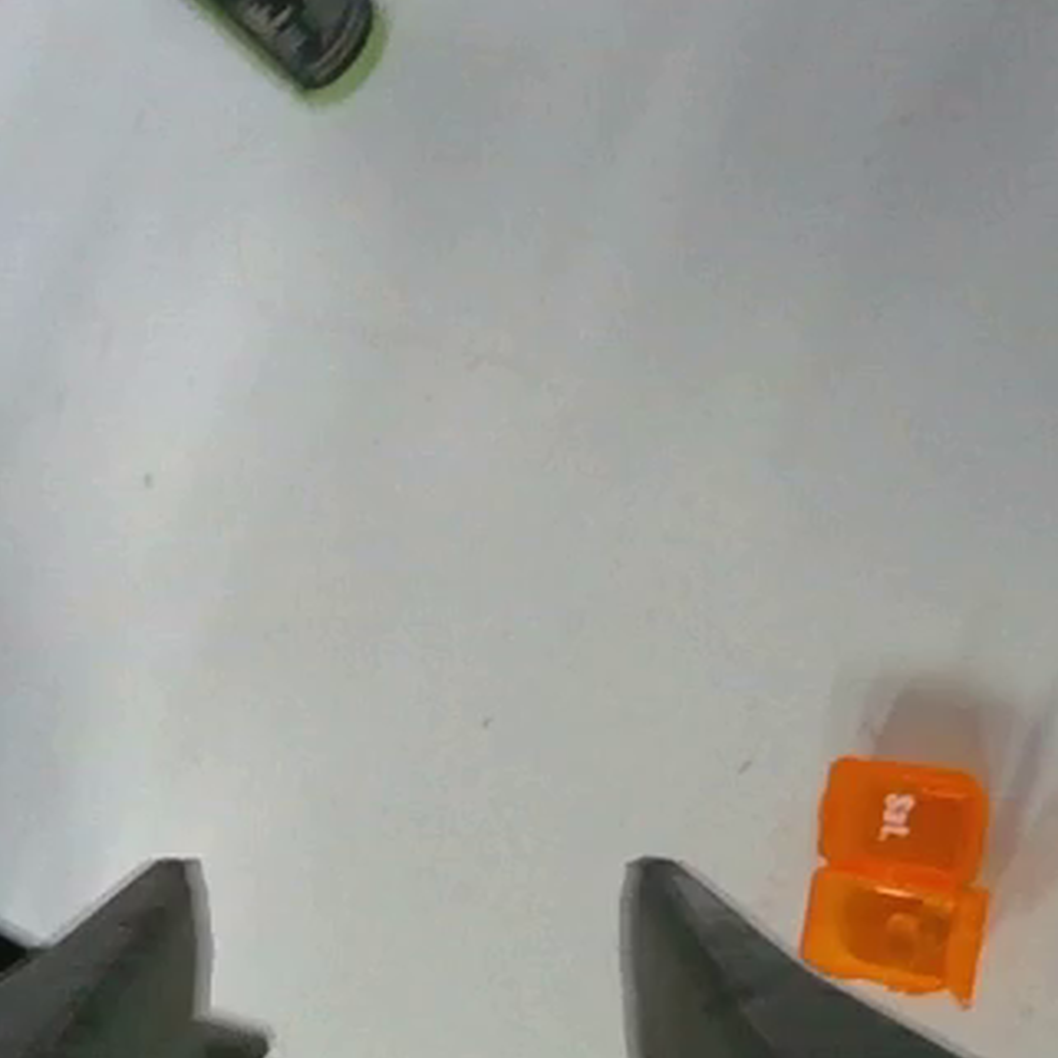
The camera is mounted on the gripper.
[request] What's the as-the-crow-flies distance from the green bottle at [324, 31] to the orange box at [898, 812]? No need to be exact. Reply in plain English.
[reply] 36 cm or so.
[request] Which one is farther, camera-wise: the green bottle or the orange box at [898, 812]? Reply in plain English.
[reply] The green bottle is deeper.
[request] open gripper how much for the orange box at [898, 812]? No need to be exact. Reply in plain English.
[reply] 4 cm or so.
